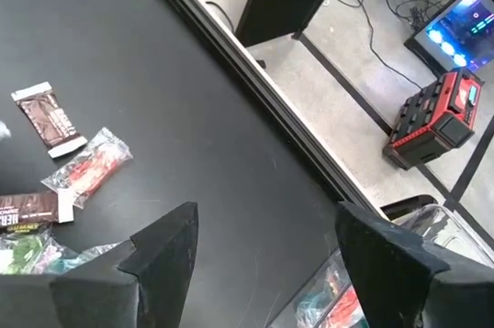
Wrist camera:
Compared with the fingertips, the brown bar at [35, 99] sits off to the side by 19.6 centimetres left.
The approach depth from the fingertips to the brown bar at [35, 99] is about 17.6 centimetres.
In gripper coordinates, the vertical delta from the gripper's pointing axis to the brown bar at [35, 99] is 1.6 centimetres up.
